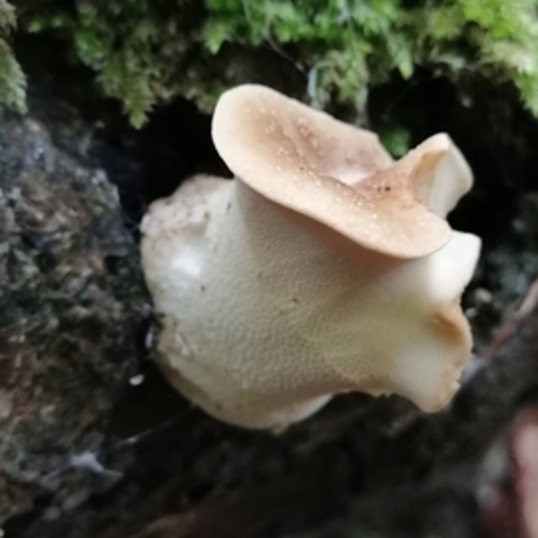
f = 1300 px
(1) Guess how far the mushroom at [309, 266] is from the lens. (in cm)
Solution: 19.3
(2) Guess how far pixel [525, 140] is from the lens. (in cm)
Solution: 24.2
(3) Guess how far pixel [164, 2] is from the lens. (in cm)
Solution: 21.6
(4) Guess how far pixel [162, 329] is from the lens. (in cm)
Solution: 22.2
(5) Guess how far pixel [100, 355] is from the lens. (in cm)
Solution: 21.4
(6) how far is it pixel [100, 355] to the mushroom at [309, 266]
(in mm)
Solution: 42
